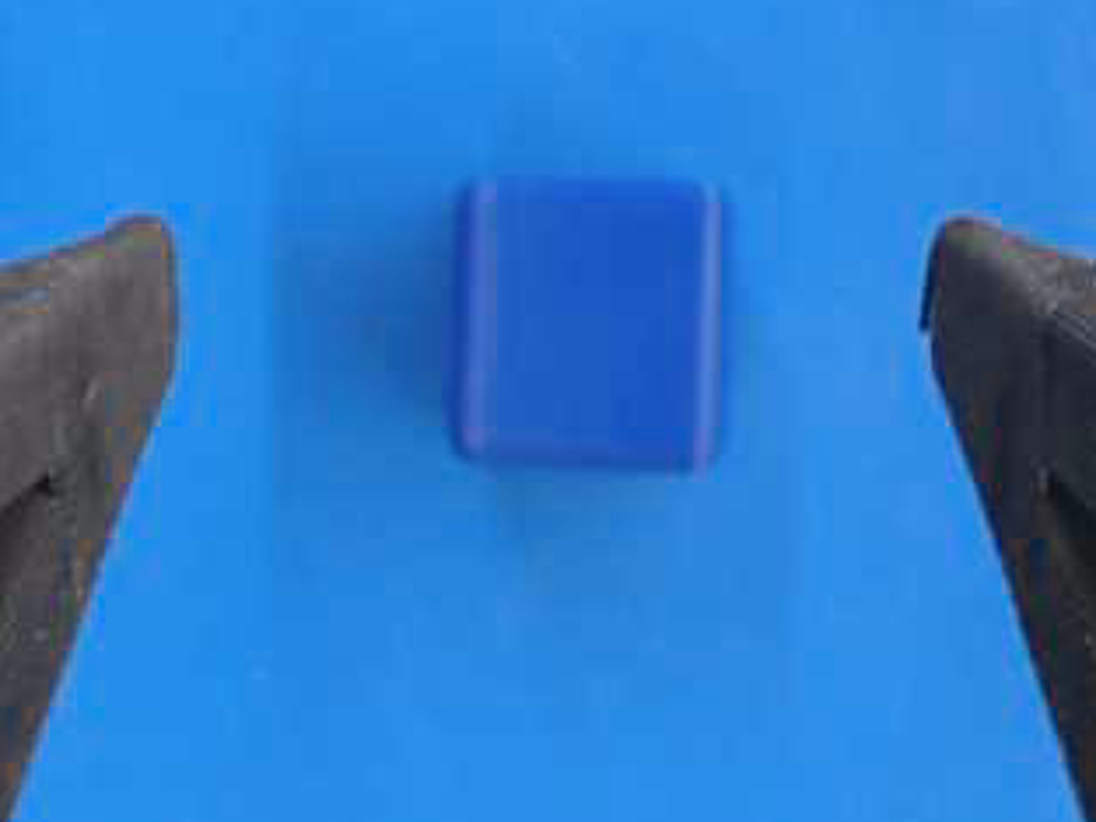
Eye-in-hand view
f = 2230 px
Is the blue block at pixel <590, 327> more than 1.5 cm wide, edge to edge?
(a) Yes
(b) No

a

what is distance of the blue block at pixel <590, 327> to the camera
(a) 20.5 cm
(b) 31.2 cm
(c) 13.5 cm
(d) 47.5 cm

b

